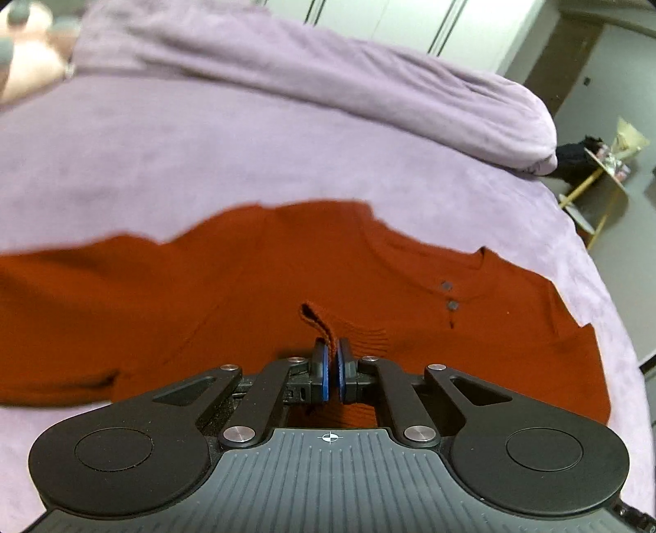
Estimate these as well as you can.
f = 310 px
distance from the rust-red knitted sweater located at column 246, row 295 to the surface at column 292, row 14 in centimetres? approximately 204.2 centimetres
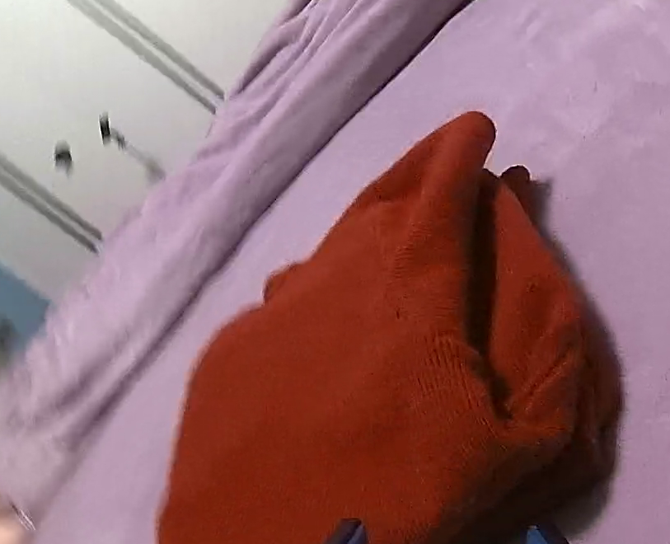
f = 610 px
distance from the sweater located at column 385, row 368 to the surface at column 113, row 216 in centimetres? approximately 246.2 centimetres
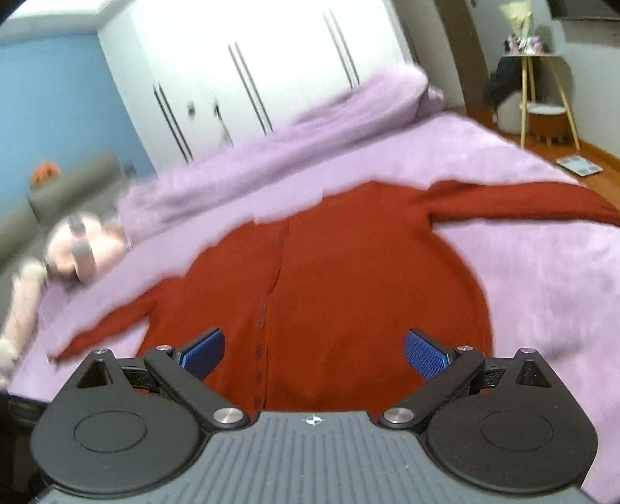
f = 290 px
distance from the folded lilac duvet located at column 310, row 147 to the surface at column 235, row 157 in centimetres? approximately 39.6 centimetres
